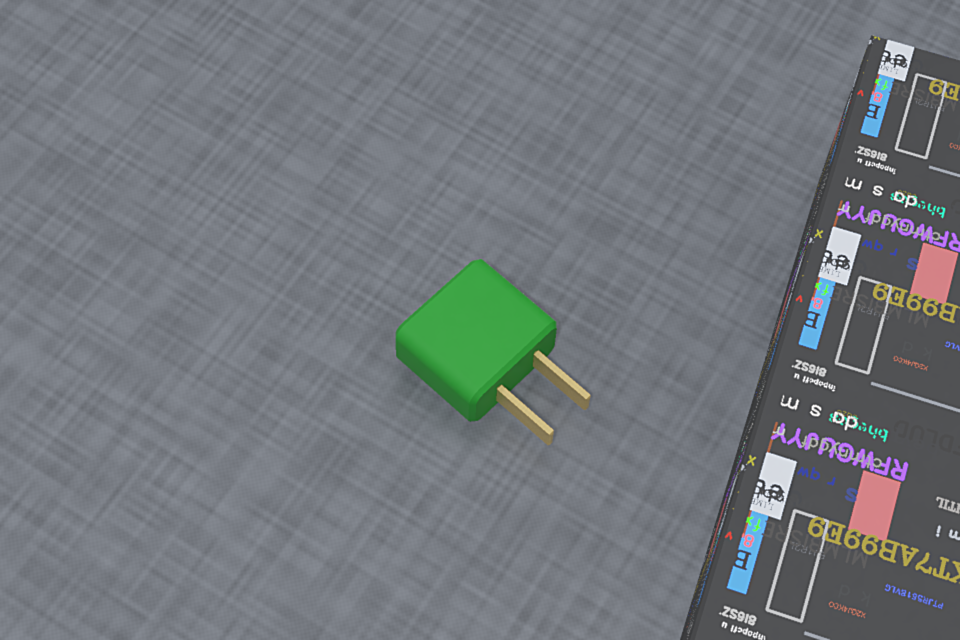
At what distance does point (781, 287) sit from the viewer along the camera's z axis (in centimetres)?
42.7

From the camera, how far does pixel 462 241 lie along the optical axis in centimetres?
43.1

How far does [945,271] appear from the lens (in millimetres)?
360

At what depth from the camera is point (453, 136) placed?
44.6cm

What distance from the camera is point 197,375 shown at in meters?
0.412

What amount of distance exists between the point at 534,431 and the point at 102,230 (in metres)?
0.122

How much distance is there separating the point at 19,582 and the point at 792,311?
0.183 meters

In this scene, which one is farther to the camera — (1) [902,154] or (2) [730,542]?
(1) [902,154]

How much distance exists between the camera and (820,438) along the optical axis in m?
0.342

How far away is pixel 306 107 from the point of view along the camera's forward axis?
0.449m

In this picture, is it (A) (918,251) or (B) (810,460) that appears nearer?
(B) (810,460)

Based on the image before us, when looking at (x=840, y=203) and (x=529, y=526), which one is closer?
(x=840, y=203)

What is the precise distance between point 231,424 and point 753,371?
127mm

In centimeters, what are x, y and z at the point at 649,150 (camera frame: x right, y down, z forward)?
(4.4, -4.4, 44.5)

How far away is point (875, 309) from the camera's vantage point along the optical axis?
1.167ft

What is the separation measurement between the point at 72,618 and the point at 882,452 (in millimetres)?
182

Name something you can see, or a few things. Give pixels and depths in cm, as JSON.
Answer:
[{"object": "charger", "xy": [483, 346], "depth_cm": 40.0}]

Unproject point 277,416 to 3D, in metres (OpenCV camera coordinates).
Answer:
(-0.048, 0.023, 0.408)
